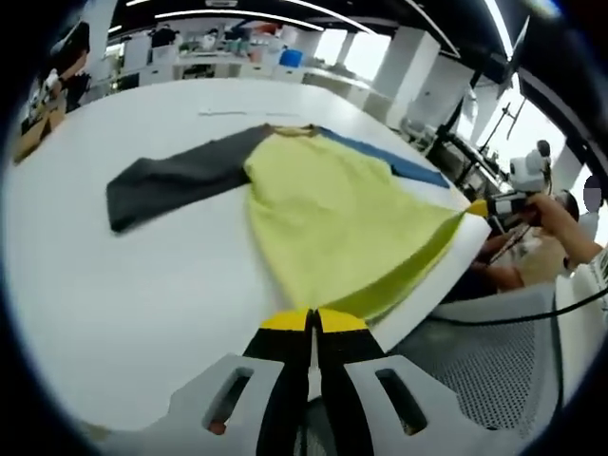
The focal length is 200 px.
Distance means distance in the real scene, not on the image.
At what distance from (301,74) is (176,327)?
2.711 meters

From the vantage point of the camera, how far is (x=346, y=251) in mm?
224

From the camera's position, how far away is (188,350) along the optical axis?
117 mm

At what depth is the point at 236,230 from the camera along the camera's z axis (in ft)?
0.696

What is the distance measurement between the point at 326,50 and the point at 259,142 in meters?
6.137

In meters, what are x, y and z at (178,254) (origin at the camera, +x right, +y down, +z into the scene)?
(-0.136, 0.031, 0.170)

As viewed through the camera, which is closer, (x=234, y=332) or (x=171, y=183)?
(x=234, y=332)

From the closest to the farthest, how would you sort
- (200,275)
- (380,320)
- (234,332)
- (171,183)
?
(234,332) → (200,275) → (380,320) → (171,183)

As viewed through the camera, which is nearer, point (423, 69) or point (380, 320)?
point (380, 320)

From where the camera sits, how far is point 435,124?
3.559 m

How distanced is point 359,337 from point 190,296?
0.149 meters

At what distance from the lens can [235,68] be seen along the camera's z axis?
6.084 ft

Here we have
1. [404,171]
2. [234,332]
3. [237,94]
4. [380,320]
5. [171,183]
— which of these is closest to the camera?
[234,332]

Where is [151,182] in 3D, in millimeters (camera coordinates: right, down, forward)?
(-211, -53, 198)

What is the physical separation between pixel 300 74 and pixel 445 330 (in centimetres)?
271.0

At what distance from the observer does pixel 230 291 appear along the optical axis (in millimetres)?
166

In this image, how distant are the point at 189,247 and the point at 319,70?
144.65 inches

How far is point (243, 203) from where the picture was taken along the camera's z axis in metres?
0.242

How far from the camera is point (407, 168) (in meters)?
0.490

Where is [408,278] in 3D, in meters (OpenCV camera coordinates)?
(0.120, 0.069, 0.226)

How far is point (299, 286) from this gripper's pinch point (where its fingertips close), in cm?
5.5

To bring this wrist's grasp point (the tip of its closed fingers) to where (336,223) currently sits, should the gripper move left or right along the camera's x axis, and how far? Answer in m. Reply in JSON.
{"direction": "right", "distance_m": 0.033}

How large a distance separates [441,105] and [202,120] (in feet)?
16.255

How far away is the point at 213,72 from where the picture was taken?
318.5cm

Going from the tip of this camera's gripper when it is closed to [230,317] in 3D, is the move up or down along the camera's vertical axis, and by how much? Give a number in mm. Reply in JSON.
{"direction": "down", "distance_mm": 31}

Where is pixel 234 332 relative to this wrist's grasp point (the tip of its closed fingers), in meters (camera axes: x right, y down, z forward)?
(-0.063, 0.041, 0.018)

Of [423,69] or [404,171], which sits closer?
[404,171]
